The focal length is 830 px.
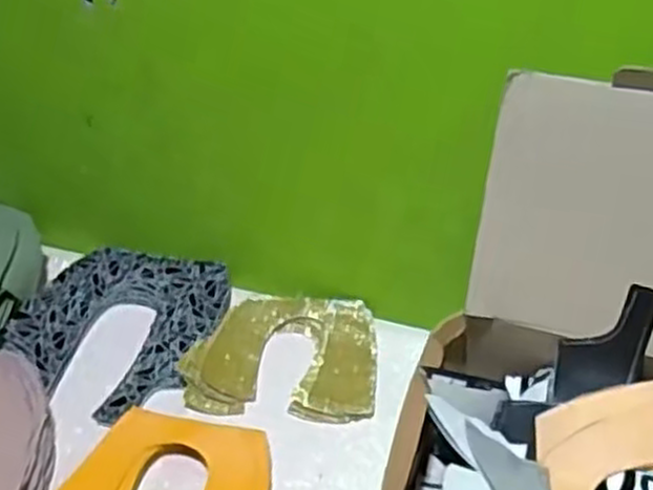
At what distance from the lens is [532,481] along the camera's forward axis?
56.9 cm

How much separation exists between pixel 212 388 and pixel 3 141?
33.5cm

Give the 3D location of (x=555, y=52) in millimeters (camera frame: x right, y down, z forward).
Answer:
(159, -134, 567)

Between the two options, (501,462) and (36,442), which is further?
(36,442)

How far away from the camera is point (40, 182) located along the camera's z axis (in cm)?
85.7

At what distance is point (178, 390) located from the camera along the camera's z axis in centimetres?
73.9

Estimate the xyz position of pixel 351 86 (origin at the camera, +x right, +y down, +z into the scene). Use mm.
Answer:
(20, -125, 655)

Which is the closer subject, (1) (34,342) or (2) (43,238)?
(1) (34,342)

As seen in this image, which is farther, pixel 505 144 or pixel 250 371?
pixel 250 371

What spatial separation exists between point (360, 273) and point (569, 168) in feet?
0.798

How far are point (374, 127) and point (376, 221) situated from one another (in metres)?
0.090

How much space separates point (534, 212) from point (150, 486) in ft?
1.224

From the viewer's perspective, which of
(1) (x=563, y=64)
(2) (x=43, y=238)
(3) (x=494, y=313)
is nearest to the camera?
(1) (x=563, y=64)

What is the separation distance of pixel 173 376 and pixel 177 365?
13 mm

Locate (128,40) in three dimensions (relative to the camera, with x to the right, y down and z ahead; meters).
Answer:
(-0.164, -0.170, 0.703)

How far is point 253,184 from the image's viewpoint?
2.492ft

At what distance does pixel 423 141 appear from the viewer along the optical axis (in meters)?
0.644

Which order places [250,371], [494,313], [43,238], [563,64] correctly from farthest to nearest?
[43,238] → [250,371] → [494,313] → [563,64]

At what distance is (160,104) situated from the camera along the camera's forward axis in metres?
0.734

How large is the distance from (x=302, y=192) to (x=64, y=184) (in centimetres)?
26.4

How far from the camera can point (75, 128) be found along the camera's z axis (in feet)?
2.580

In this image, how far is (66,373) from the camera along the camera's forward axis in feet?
2.471

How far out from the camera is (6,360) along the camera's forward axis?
2.301ft
